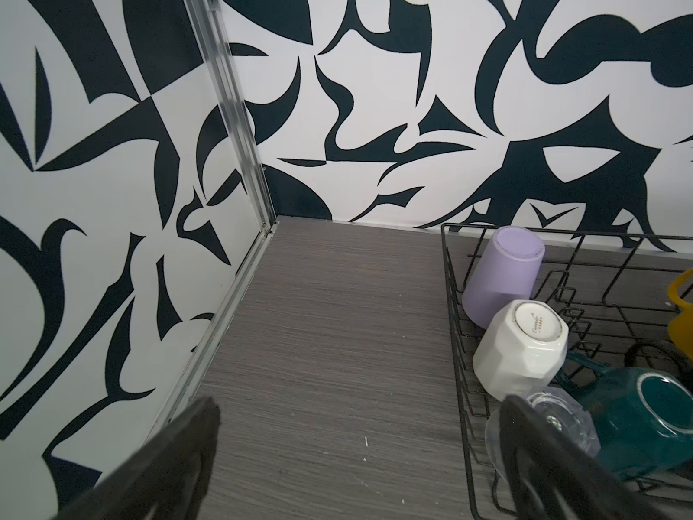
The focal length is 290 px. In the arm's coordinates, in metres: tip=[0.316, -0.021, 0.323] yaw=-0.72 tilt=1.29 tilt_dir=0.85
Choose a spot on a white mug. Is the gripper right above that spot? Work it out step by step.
White mug: at (522, 349)
Going straight down, the gripper lands: below the picture
Offset right in the picture: about 0.165 m
Offset up in the picture: about 0.111 m
Picture right, in the arm's axes = (cos(yaw), sin(yaw)) = (cos(-0.72), sin(-0.72)) = (0.752, -0.659)
Picture up, in the arm's axes = (-sin(yaw), cos(yaw)) = (0.659, 0.752)
Move = offset right * picture right + offset up * picture up = 0.165 * (0.752, -0.659) + 0.111 * (0.659, 0.752) = (0.197, -0.025) m
Goal = tip + move = (0.316, -0.021) + (0.197, -0.025) = (0.513, -0.046) m
Distance to move = sqrt(0.197^2 + (-0.025)^2) = 0.199 m
Lined up (within 0.02 m)? 0.199 >= 0.02, so no
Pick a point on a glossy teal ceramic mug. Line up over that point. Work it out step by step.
Glossy teal ceramic mug: at (649, 416)
Going straight down, the gripper lands: below the picture
Offset right in the picture: about 0.242 m
Offset up in the picture: about 0.050 m
Picture right, in the arm's axes = (cos(yaw), sin(yaw)) = (cos(-0.72), sin(-0.72)) = (0.752, -0.659)
Picture up, in the arm's axes = (-sin(yaw), cos(yaw)) = (0.659, 0.752)
Move = offset right * picture right + offset up * picture up = 0.242 * (0.752, -0.659) + 0.050 * (0.659, 0.752) = (0.215, -0.122) m
Goal = tip + move = (0.316, -0.021) + (0.215, -0.122) = (0.531, -0.143) m
Distance to move = sqrt(0.215^2 + (-0.122)^2) = 0.247 m
Lined up before the move (within 0.02 m)? 0.247 >= 0.02, so no
